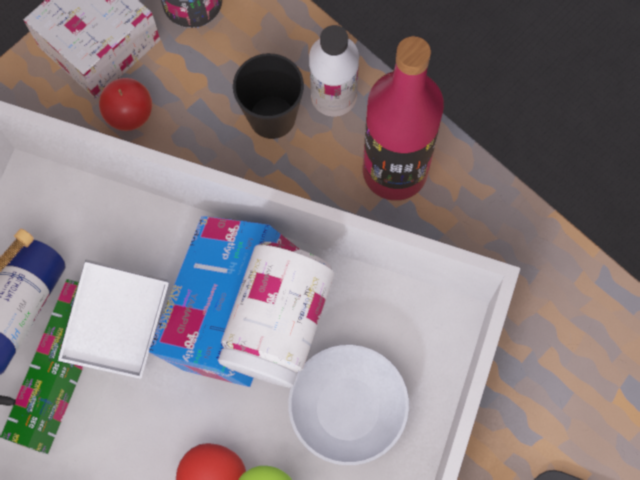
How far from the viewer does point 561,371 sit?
121.3cm

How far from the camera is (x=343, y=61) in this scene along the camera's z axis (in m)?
1.192

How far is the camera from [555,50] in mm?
2187

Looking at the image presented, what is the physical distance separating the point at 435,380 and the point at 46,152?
1.664 feet

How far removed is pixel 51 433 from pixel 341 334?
1.076ft

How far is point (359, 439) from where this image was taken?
118.5 cm

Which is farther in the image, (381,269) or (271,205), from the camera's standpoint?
(381,269)

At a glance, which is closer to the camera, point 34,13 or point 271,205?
point 271,205

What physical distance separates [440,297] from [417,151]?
0.189m

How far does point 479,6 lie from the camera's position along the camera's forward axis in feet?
7.272

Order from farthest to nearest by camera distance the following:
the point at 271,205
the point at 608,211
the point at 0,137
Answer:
1. the point at 608,211
2. the point at 0,137
3. the point at 271,205

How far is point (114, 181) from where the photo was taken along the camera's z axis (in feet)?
4.197

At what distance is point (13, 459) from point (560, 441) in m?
0.587

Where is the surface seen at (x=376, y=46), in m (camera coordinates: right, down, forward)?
(0.112, -0.382, 2.193)

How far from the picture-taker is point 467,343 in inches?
48.03

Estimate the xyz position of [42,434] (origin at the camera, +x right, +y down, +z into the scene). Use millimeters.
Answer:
(-290, 204, 1161)

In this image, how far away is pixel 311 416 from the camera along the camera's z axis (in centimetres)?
118.9
